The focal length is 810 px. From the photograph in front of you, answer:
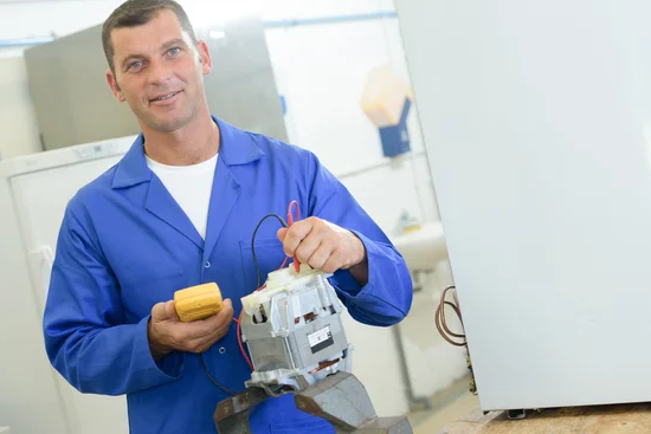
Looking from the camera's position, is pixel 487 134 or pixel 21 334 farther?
pixel 21 334

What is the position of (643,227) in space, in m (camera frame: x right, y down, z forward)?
(0.48, 0.02, 1.22)

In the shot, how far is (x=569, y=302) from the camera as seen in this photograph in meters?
1.30

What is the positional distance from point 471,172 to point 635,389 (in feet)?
1.40

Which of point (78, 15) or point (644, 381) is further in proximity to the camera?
point (78, 15)

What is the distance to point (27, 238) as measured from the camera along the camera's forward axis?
2.26 m

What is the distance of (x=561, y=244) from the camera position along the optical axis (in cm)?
129

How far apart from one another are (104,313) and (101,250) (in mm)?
111

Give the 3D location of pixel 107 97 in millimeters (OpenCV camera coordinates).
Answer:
(-674, -369, 2500)

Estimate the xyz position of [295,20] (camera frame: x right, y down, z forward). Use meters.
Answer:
(-0.14, -0.90, 3.70)

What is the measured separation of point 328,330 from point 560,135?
51 cm

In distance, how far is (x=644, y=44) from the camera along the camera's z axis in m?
1.18

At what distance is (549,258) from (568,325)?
113mm

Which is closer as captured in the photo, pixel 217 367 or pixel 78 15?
pixel 217 367

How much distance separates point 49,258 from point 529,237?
1.44m

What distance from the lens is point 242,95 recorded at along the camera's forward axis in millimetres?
2804

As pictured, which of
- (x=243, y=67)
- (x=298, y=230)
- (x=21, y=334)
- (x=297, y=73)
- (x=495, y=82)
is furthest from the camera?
(x=297, y=73)

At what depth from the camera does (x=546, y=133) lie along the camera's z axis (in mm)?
1274

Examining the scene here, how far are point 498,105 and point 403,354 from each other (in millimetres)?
2646

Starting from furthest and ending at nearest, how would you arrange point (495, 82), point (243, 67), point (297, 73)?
point (297, 73)
point (243, 67)
point (495, 82)

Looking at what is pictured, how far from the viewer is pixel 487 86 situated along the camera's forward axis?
1.32m

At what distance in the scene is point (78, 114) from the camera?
2.57 meters

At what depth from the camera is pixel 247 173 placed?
1445mm
